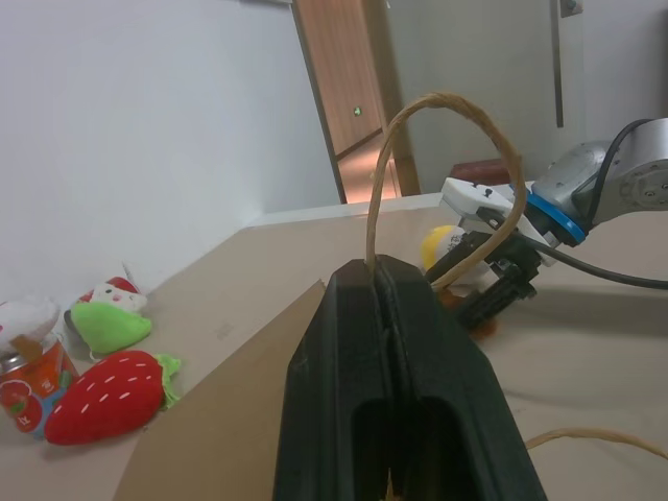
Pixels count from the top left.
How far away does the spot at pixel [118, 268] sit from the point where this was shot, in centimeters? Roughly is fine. 68 centimeters.
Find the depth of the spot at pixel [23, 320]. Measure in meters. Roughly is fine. 0.38 meters.
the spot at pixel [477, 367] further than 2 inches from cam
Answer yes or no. Yes.
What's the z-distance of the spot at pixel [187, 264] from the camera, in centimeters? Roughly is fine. 80 centimeters.
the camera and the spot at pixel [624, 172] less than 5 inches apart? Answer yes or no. No.
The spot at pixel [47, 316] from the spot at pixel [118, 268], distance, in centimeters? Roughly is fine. 29 centimeters.
